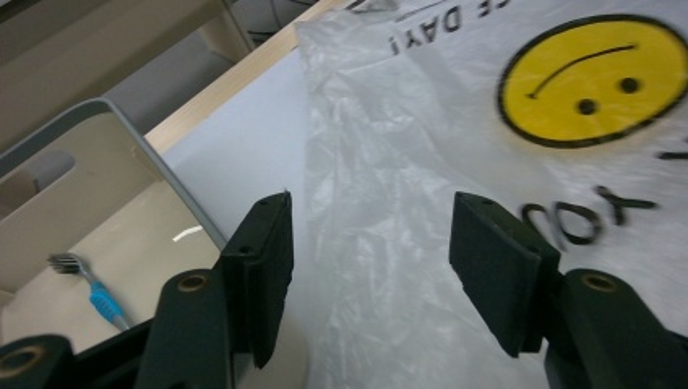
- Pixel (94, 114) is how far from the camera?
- Approx. 27.3 cm.
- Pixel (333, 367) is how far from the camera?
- Approx. 19.0 cm.
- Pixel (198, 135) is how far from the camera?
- Approx. 35.7 cm.
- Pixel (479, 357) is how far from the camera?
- Approx. 17.2 cm.
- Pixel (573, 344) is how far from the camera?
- Approx. 6.3 cm.
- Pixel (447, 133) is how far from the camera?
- Approx. 26.1 cm.
